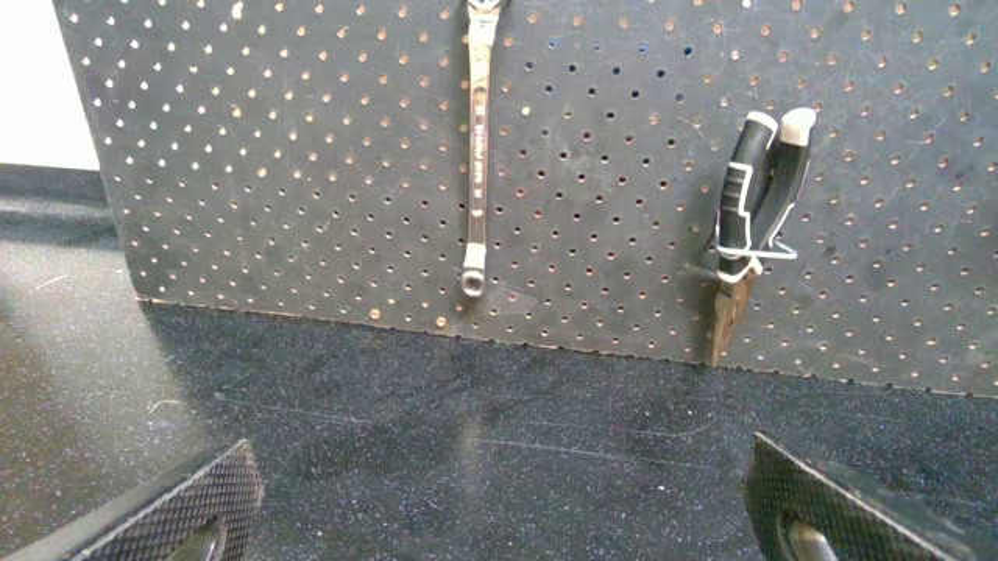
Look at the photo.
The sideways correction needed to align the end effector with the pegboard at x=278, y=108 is 6.2 in to the left.
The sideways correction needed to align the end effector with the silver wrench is 0.7 in to the left.
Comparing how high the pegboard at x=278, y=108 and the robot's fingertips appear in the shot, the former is higher.
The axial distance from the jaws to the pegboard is 10.7 in.
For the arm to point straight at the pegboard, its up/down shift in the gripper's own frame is 1.1 in up.
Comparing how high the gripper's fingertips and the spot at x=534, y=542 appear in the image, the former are higher.
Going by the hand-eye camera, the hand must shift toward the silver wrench up.
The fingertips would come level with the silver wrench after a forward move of 9.8 in.
